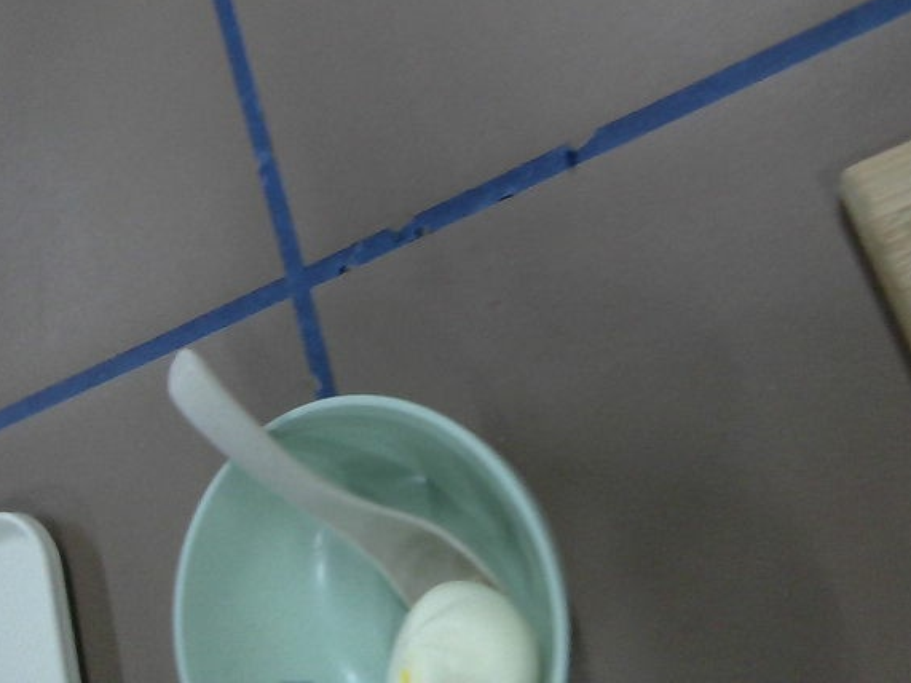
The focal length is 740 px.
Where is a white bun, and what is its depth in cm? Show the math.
Location: (465, 637)
Edge pixels: (399, 631), (532, 631)
Apparent size = 532 - 399 = 133 px
Actual size ≈ 4.5 cm
Depth = focal length * actual size / apparent size = 740 * 4.5 / 133 = 25.0 cm
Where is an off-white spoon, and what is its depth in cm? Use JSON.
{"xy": [260, 447], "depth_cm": 24.2}
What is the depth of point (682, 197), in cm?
26.5
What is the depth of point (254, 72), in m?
0.344
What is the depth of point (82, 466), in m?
0.351
